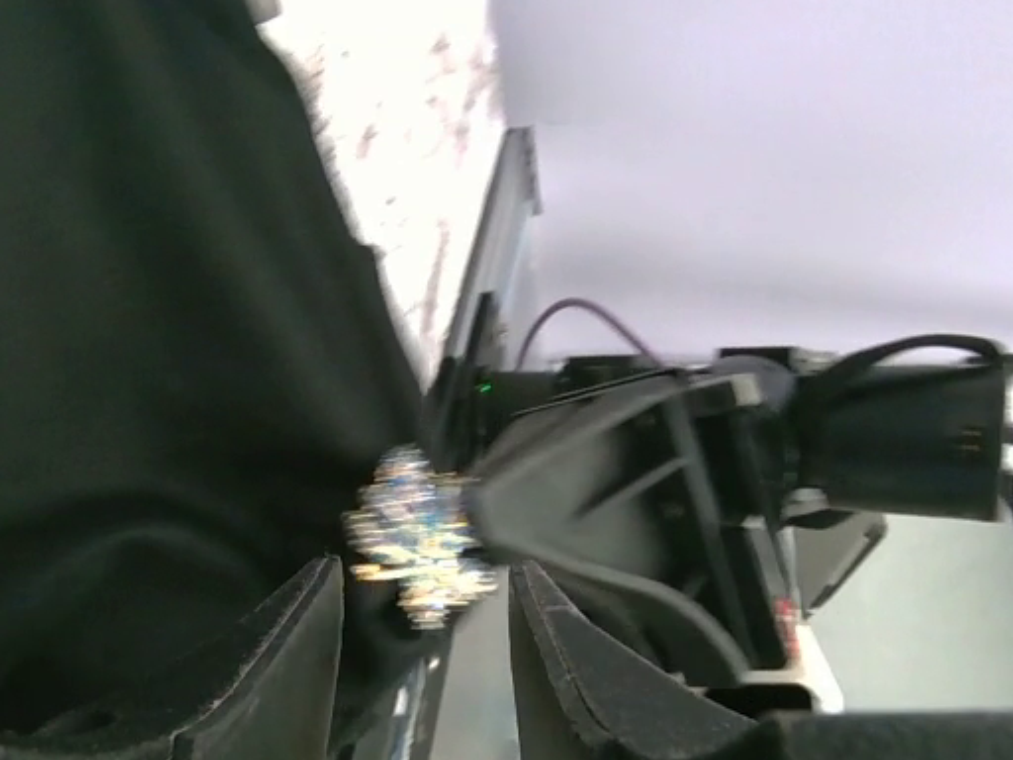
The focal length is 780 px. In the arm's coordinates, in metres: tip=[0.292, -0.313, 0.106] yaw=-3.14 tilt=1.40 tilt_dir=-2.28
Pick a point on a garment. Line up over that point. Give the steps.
Garment: at (36, 379)
Where the gripper would land: (51, 558)
Error right in the image: about -0.007 m
Error up in the image: about 0.039 m
Image right, in the arm's axes = (cos(yaw), sin(yaw)) = (cos(-3.14), sin(-3.14)) = (-1.000, -0.002)
Image up, in the arm's axes = (-sin(yaw), cos(yaw)) = (0.002, -1.000)
Move = error right * image right + error up * image up = -0.007 * (-1.000, -0.002) + 0.039 * (0.002, -1.000) = (0.007, -0.039) m
New position = tip + move = (0.292, -0.313) + (0.007, -0.039) = (0.299, -0.352) m
Length of the move = sqrt(0.007^2 + (-0.039)^2) = 0.040 m
Already lined up (within 0.02 m)? 0.040 >= 0.02, so no
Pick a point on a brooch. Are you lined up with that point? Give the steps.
Brooch: at (408, 525)
Where the gripper would land: (51, 558)
Error right in the image: about 0.023 m
Error up in the image: about 0.007 m
Image right, in the arm's axes = (cos(yaw), sin(yaw)) = (cos(-3.14), sin(-3.14)) = (-1.000, -0.002)
Image up, in the arm's axes = (-sin(yaw), cos(yaw)) = (0.002, -1.000)
Move = error right * image right + error up * image up = 0.023 * (-1.000, -0.002) + 0.007 * (0.002, -1.000) = (-0.023, -0.007) m
New position = tip + move = (0.292, -0.313) + (-0.023, -0.007) = (0.269, -0.320) m
Length of the move = sqrt((-0.023)^2 + (-0.007)^2) = 0.024 m
Lined up (within 0.02 m)? 0.024 >= 0.02, so no
